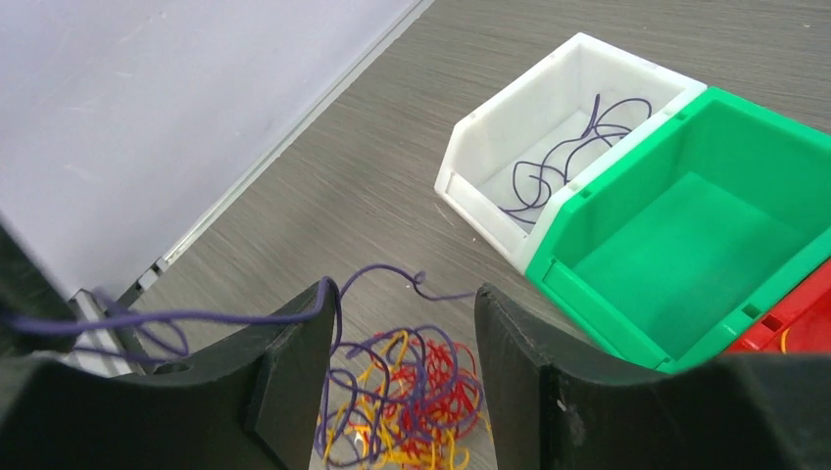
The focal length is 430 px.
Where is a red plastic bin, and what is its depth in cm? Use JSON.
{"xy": [798, 312], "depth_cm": 21.1}
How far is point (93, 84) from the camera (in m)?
0.445
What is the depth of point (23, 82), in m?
0.404
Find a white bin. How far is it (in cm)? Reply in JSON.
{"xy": [535, 115], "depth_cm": 38.9}
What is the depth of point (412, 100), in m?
0.513
